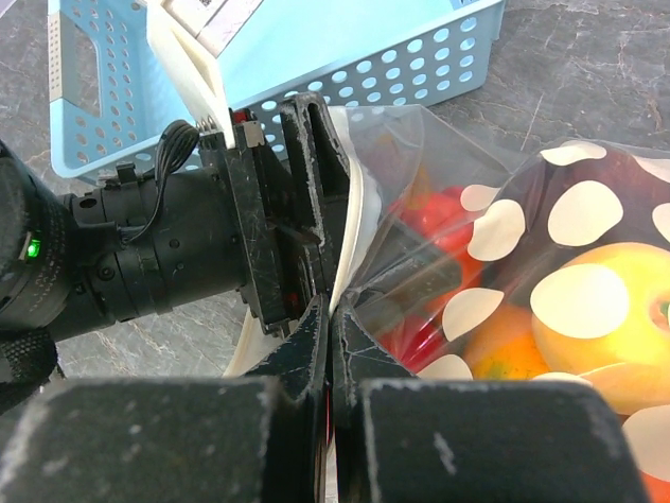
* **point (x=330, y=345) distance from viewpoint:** 4.0 inches.
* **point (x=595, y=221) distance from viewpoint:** 7.0 inches.
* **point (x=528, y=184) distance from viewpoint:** 7.7 inches.
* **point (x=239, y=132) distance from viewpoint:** 5.6 inches.
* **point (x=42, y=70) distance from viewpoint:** 16.7 inches.
